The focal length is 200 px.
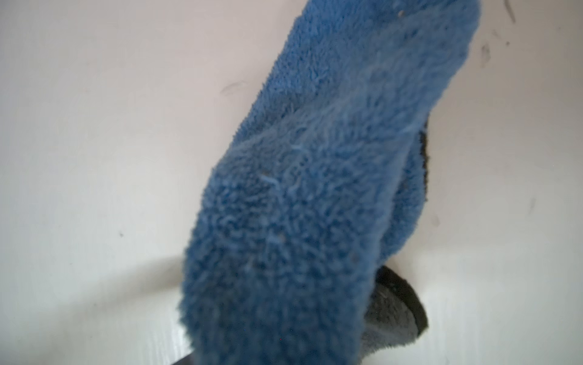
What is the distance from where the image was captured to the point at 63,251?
115 millimetres

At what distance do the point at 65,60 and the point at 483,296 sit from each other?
26.2 centimetres

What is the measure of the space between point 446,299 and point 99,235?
0.653ft

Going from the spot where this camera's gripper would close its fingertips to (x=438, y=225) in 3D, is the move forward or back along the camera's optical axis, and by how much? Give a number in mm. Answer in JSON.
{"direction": "forward", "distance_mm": 19}

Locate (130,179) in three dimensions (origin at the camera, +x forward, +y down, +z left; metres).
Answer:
(0.113, 0.000, 0.092)

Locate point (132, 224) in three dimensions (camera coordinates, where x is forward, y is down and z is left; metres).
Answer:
(0.114, 0.024, 0.092)

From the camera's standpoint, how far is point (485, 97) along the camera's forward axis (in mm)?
112

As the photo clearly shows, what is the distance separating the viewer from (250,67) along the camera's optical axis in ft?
0.365

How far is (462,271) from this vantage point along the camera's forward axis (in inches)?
4.52

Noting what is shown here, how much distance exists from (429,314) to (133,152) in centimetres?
18.7

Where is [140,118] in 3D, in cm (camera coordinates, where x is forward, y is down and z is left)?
(11.2, -3.1, 8.6)

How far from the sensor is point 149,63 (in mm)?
111

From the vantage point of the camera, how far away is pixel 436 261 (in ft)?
0.377

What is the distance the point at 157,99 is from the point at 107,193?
2.23 inches

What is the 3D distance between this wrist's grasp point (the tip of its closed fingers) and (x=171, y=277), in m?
0.074

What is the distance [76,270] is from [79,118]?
0.080 metres

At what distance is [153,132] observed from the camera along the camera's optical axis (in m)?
0.113

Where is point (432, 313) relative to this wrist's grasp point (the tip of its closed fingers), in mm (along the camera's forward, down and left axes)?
(21, 21, -77)

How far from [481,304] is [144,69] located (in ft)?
0.734

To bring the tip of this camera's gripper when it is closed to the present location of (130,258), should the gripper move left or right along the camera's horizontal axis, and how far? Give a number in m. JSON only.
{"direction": "left", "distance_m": 0.095}

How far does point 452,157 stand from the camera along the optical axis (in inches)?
4.44

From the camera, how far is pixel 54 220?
0.115 meters
